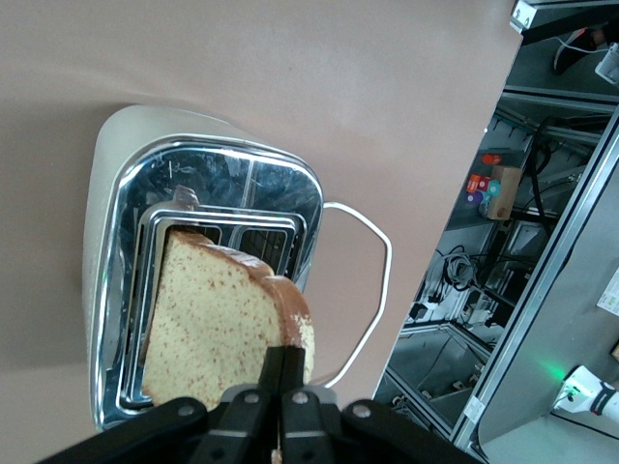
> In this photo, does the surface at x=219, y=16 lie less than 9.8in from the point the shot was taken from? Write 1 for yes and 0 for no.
0
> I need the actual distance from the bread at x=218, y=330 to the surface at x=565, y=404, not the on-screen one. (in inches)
77.5
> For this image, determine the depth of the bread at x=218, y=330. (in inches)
7.7
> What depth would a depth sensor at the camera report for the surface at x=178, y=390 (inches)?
8.6
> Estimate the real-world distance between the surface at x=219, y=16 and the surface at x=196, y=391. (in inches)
13.5
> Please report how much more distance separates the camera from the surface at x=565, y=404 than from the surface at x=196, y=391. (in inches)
55.9
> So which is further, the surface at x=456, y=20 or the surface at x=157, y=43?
surface at x=456, y=20
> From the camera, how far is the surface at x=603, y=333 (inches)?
63.1
